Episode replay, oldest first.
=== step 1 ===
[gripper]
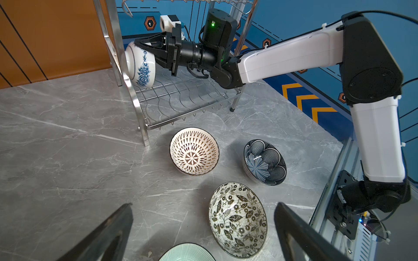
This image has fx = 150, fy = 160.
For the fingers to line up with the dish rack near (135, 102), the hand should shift 13.3cm to the left.
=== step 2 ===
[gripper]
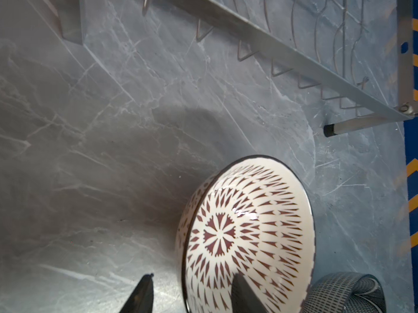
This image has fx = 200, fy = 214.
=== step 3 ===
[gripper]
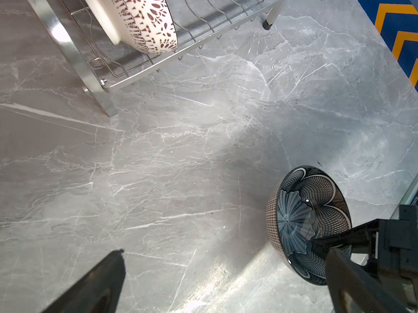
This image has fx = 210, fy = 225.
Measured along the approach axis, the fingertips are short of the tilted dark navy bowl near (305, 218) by 13.7cm.
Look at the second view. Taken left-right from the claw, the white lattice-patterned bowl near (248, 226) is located 4.7cm to the right.
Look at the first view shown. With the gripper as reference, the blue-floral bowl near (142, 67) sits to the left.
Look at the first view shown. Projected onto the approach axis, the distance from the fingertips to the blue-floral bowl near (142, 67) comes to 30.6cm.
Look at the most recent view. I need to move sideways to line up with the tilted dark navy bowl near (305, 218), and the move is 10.2cm to the right.
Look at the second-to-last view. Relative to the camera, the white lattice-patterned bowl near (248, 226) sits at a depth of 17.2cm.
